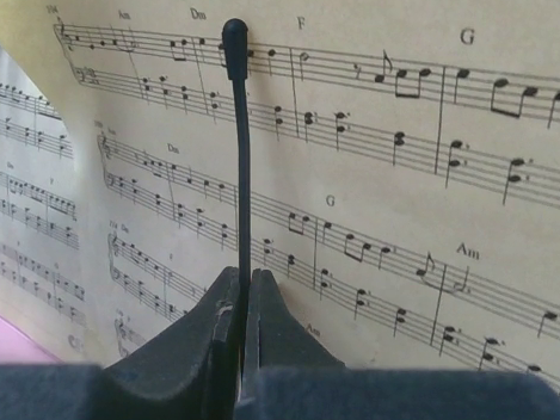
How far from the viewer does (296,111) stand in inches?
5.52

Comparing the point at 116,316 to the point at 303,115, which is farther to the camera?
the point at 116,316

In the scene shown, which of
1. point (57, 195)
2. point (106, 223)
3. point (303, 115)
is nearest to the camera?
point (303, 115)

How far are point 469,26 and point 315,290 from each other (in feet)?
0.281

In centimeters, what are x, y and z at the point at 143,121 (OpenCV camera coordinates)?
(-4.7, -3.0, 17.6)

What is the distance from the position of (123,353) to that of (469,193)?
0.549 ft

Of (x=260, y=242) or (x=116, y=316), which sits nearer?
(x=260, y=242)

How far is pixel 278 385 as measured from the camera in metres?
0.033

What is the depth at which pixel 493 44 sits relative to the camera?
0.106m

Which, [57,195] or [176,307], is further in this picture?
[57,195]

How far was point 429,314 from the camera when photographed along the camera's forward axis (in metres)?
0.139

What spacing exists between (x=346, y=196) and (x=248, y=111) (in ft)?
0.122

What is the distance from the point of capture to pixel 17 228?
0.251 meters

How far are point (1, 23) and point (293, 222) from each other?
5.23 inches

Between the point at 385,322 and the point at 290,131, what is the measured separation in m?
0.060

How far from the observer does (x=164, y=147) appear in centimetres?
17.7

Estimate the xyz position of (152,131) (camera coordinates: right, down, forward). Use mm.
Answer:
(-44, -27, 177)

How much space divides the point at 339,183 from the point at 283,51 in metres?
0.038

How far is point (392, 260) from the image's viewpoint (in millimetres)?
141

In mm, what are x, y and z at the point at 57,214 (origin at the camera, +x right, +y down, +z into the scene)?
(-101, 2, 233)

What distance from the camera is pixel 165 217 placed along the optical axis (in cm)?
18.9

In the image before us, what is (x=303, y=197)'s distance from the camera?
15.0cm

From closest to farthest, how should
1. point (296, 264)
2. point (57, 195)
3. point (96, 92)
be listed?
point (296, 264) → point (96, 92) → point (57, 195)
